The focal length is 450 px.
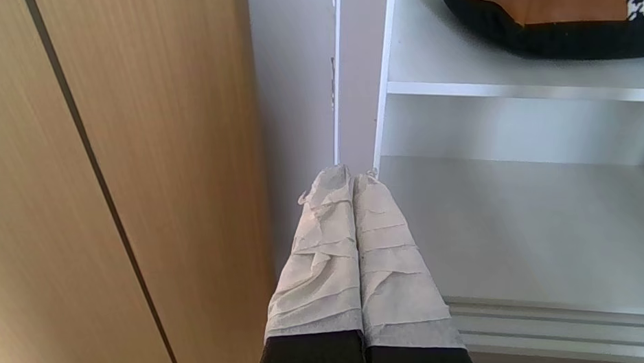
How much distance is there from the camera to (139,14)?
346mm

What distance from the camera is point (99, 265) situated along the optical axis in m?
0.53

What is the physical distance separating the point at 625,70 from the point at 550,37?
0.351 ft

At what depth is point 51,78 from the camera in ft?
1.25

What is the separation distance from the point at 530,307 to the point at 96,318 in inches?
30.00

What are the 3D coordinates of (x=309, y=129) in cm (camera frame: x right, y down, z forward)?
(-1.6, -6.2, 54.4)

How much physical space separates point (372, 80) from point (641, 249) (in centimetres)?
80.0

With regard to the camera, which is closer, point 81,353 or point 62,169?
point 62,169

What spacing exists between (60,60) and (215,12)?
14.6 centimetres

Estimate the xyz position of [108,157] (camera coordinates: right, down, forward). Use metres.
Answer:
(-0.210, -0.023, 0.431)

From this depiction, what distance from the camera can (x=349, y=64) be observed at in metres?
0.50

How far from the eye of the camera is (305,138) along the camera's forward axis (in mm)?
551

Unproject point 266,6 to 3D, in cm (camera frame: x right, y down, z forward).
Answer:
(-5.7, -17.6, 45.5)

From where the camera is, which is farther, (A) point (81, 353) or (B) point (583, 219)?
(B) point (583, 219)

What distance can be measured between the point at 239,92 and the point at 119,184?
0.17 meters

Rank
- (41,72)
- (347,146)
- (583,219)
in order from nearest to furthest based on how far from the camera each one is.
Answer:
1. (41,72)
2. (347,146)
3. (583,219)

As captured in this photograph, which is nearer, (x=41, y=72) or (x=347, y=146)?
(x=41, y=72)

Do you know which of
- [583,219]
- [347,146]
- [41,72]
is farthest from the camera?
[583,219]

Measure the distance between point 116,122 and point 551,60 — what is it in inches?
23.14

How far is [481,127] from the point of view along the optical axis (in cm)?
111.6

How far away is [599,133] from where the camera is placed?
3.738 feet

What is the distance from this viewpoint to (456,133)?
1.13 m

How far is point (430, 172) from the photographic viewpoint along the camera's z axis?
3.697 ft
